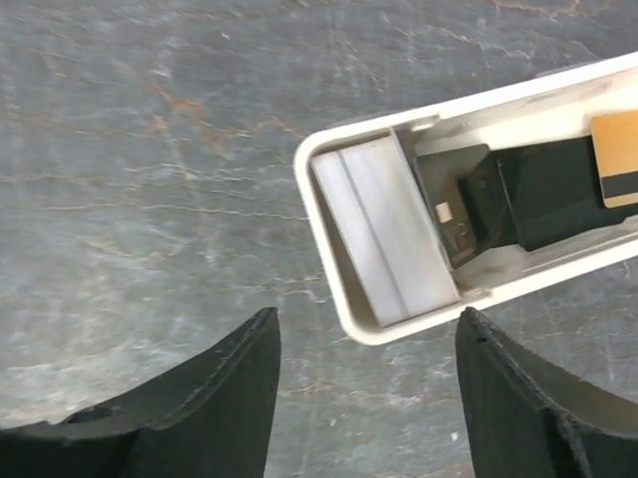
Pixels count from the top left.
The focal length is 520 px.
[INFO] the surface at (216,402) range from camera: 8.9 cm
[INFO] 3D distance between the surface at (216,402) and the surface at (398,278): 15.8 cm
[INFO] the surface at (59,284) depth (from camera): 28.3 cm
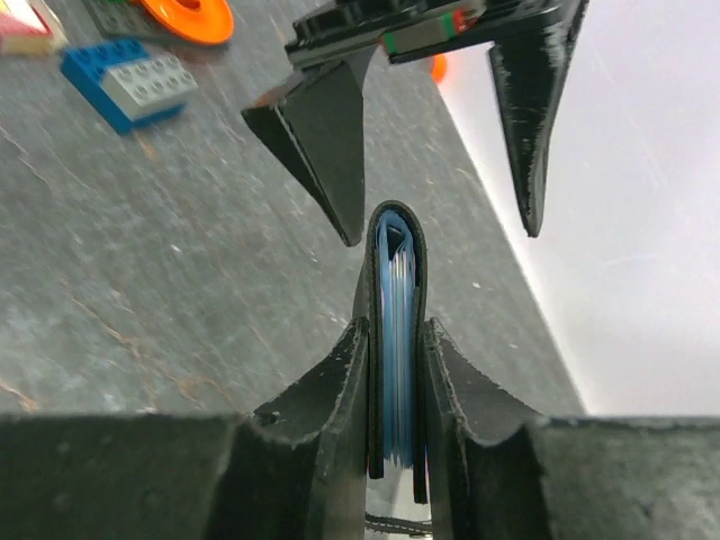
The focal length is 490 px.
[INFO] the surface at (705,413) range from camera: 62.5 cm
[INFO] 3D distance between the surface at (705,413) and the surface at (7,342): 76.9 cm
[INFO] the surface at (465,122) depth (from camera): 83.1 cm
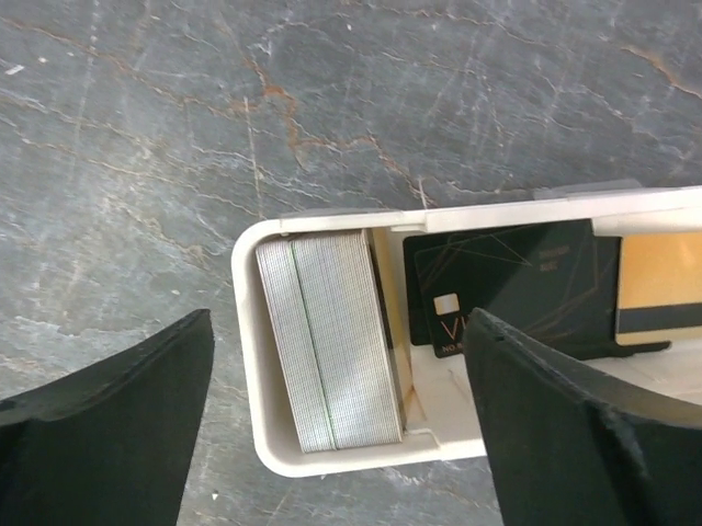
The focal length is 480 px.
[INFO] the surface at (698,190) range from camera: 17.4 cm
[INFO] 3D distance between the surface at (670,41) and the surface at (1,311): 34.6 cm
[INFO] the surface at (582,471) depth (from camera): 7.7 cm
